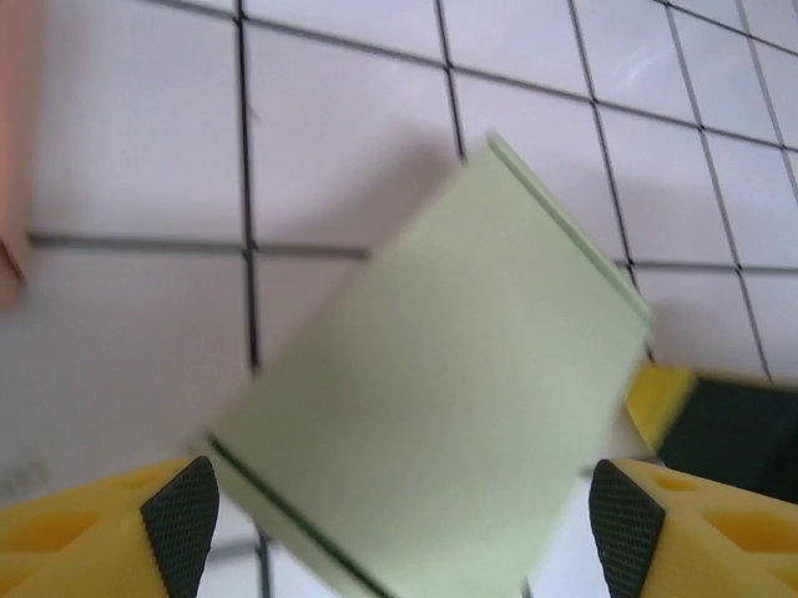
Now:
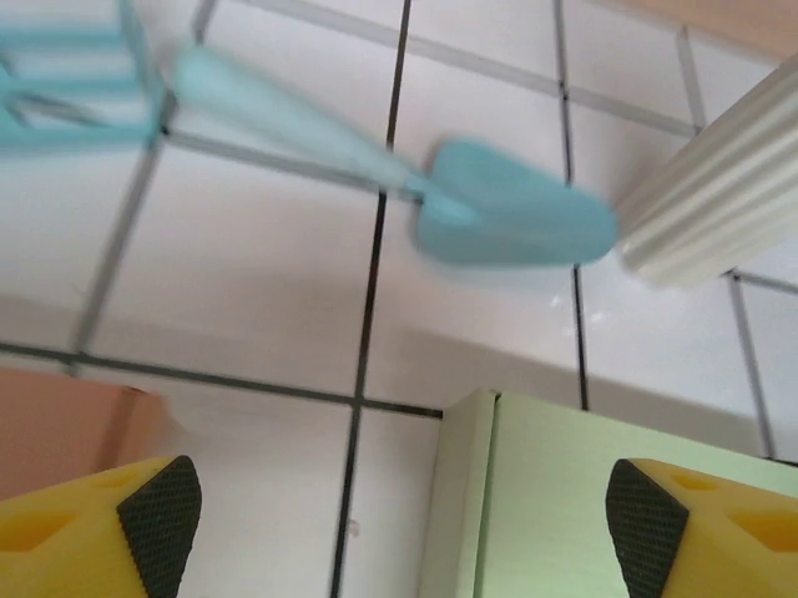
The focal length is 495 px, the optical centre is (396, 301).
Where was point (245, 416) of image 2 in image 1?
[129, 18]
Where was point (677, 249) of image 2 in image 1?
out of view
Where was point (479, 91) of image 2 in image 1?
out of view
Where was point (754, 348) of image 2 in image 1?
[580, 20]
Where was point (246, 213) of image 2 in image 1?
out of view
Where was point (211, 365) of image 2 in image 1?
out of view
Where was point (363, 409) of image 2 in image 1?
[246, 25]
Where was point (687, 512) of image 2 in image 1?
on the gripper
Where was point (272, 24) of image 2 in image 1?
out of view
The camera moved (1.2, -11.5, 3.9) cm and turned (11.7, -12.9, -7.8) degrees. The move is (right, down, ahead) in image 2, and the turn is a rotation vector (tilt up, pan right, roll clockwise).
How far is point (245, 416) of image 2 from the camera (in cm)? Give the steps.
Match in image 1: (129, 18)
Lens distortion: small
Without the rotation = (129, 18) rotated by (-11.7, 12.9, 7.8) degrees = (302, 135)
Parallax in y = 135 - 416 = -281 px
Pixels from centre = 135 - 301 = -166 px
Depth = (focal length · move down - pixels from centre · move ahead) / parallax = (495 · (-11.5) - (-166) · 3.9) / (-281) = (-5692.5 - (-647.4)) / (-281) = -5045.1 / (-281) = 18.0 cm
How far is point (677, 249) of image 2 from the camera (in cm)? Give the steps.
Match in image 1: out of view, so can't triangulate
Depth ≈ 22.3 cm
